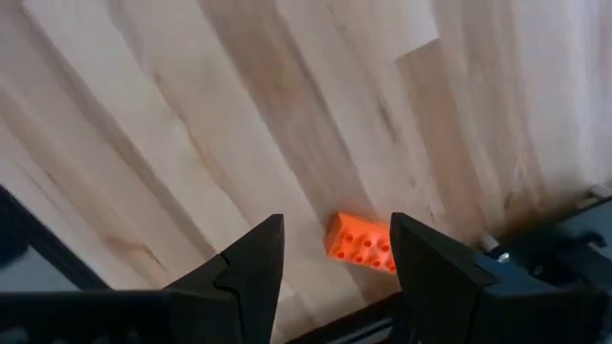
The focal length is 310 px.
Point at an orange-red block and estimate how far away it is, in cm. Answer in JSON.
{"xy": [361, 243], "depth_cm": 24.6}
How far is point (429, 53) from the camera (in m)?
0.212
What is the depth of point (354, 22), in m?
0.199
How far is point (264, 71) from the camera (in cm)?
20.5
